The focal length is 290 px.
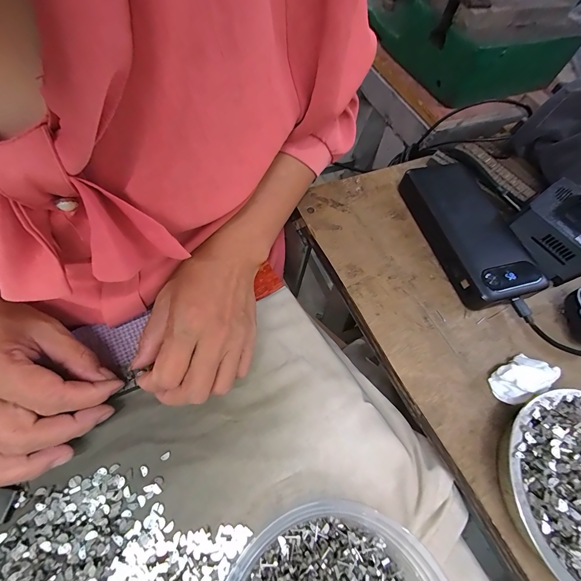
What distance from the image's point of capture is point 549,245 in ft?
0.862

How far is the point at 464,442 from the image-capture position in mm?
211

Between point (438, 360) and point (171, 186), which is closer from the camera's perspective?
point (171, 186)

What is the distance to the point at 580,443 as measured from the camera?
18.9cm

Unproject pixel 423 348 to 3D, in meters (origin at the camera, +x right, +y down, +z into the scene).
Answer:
(0.108, 0.047, 0.240)

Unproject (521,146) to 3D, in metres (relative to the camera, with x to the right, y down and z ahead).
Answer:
(0.264, -0.164, 0.336)

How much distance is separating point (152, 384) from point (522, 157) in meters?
0.443

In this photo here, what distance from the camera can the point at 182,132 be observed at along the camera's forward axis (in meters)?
0.157

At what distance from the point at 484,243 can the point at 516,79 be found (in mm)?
358

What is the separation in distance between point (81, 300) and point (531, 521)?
33.3 cm

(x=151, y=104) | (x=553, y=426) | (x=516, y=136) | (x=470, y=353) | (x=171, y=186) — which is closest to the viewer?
(x=151, y=104)

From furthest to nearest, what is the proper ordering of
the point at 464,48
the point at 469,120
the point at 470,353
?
the point at 469,120, the point at 464,48, the point at 470,353

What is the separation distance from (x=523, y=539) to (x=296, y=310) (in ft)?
0.718

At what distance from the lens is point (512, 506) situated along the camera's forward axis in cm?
19.0

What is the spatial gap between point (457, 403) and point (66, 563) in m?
0.273

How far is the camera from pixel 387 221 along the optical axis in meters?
0.301

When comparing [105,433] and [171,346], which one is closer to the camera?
[171,346]

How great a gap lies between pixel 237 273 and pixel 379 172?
0.214m

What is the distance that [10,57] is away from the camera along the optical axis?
0.412 feet

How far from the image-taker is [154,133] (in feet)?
0.482

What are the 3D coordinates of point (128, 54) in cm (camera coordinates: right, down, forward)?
(-7.0, -10.1, 12.6)

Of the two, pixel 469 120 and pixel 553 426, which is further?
pixel 469 120

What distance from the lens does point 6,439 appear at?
6.28 inches
